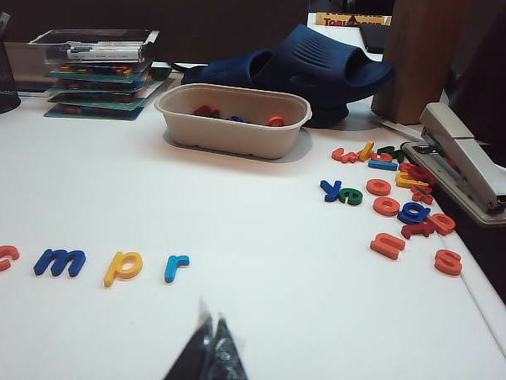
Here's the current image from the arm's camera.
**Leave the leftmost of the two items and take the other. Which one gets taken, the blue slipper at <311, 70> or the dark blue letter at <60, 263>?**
The blue slipper.

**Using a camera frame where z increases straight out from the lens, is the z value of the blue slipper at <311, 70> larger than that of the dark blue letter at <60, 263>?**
Yes.

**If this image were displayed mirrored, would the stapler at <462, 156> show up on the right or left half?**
Left.

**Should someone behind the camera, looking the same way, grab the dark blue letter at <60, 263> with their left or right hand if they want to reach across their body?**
Right.

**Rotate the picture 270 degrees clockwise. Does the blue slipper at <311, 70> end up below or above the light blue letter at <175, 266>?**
Above.

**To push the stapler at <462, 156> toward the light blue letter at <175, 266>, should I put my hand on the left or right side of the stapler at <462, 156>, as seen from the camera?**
Right.

